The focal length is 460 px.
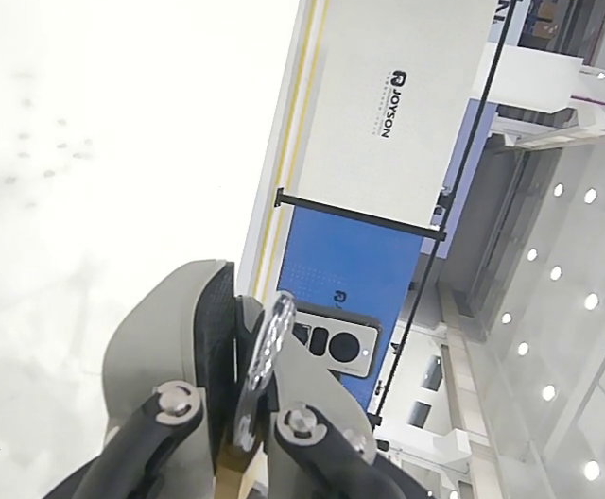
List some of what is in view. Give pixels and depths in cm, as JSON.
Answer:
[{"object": "lock", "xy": [233, 477], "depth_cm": 10.7}]

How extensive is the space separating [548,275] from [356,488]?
7.31 m

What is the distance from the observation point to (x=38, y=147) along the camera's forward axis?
247 millimetres

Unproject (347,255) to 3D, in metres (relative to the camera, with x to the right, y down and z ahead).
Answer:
(0.323, 0.049, 3.375)

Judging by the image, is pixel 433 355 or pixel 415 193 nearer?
pixel 415 193

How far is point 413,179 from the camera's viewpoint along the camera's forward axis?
3178mm

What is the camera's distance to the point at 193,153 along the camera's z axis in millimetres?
443

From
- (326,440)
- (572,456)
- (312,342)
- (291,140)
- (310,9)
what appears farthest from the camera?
(572,456)

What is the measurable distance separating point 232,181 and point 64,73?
1.058 feet

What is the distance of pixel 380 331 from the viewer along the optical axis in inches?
10.43

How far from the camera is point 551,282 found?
253.92 inches

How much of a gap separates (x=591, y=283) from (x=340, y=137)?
424.1 cm

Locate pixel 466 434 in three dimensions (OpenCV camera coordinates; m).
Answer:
(2.258, 2.523, 6.152)

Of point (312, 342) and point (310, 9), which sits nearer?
point (312, 342)

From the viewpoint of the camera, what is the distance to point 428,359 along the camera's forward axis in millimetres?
6876

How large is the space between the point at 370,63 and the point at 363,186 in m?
0.77

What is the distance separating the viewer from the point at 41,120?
0.799 ft

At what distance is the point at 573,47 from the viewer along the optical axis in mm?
5964
